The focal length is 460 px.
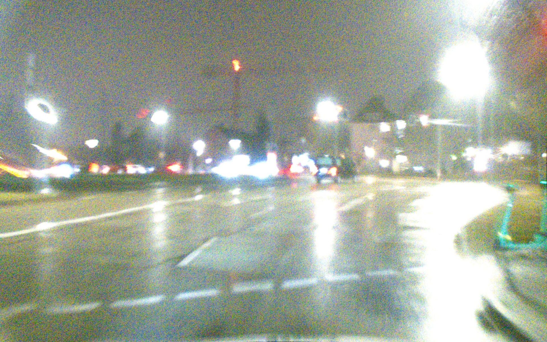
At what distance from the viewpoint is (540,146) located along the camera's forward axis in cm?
3806

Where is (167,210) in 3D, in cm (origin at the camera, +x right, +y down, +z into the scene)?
(-340, 125, 1422)

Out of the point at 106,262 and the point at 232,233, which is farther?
the point at 232,233

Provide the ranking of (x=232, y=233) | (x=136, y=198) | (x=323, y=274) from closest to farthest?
(x=323, y=274) < (x=232, y=233) < (x=136, y=198)

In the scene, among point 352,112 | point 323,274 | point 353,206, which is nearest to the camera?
point 323,274

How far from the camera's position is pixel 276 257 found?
7445 millimetres

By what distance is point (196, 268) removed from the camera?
6658 millimetres

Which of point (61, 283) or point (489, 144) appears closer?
point (61, 283)

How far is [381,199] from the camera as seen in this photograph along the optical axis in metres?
19.1

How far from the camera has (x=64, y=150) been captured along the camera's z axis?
26950 mm

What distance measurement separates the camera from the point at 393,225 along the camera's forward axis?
11.8 m

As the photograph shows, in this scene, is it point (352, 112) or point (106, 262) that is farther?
point (352, 112)

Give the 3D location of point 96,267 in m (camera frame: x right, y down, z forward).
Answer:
(-2.61, 1.35, 6.60)

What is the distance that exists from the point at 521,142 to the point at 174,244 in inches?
1478

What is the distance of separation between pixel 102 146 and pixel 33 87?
37.1 feet

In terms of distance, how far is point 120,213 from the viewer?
1342 cm

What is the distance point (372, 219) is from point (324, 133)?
33574mm

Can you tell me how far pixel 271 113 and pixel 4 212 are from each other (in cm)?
3402

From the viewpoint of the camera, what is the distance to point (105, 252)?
298 inches

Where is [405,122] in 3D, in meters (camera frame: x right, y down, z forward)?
(12.90, -4.44, 46.62)

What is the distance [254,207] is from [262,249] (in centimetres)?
719

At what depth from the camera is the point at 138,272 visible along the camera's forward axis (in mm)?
6360

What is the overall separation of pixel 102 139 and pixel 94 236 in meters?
20.0
